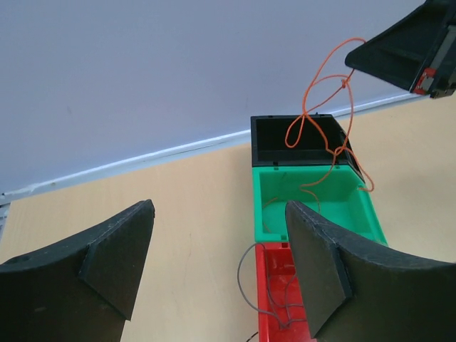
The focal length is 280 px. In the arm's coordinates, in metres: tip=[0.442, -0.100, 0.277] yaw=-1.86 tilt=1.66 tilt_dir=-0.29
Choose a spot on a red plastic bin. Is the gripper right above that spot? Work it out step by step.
Red plastic bin: at (274, 259)
Where the gripper would land: (238, 336)
Offset right in the image ~ 0.048 m
Offset up in the image ~ 0.071 m
Image right, in the arm's axes = (cos(yaw), sin(yaw)) = (cos(-1.86), sin(-1.86)) = (-0.285, -0.958)
Image up, in the arm's axes = (-sin(yaw), cos(yaw)) = (0.958, -0.285)
Move = offset right * image right + offset up * image up = 0.048 * (-0.285, -0.958) + 0.071 * (0.958, -0.285) = (0.054, -0.066) m
Target = tip + move = (0.442, -0.100) + (0.054, -0.066) = (0.496, -0.166) m
Length of the move = sqrt(0.054**2 + (-0.066)**2) = 0.085 m
Lined up (within 0.02 m)? 0.085 >= 0.02, so no
